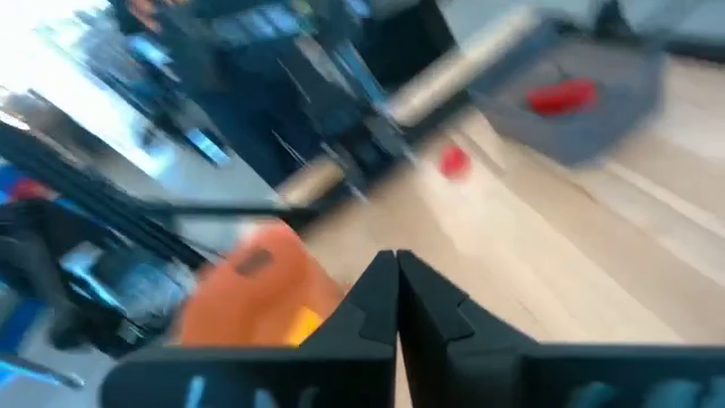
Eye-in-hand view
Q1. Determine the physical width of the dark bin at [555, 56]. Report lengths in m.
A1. Maybe 0.182 m.

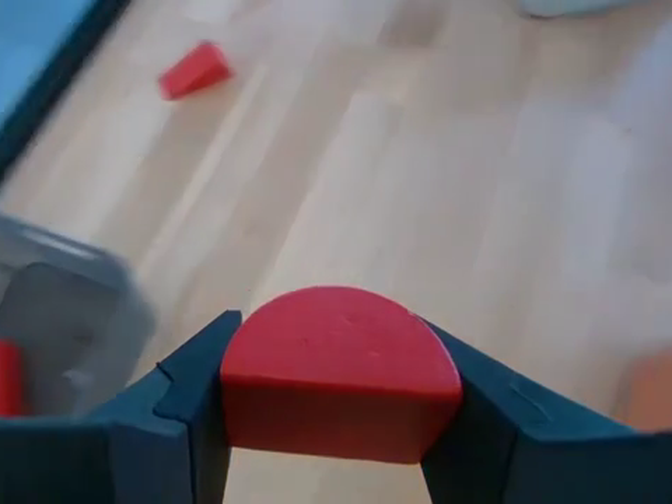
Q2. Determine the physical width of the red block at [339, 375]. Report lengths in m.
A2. Maybe 0.039 m.

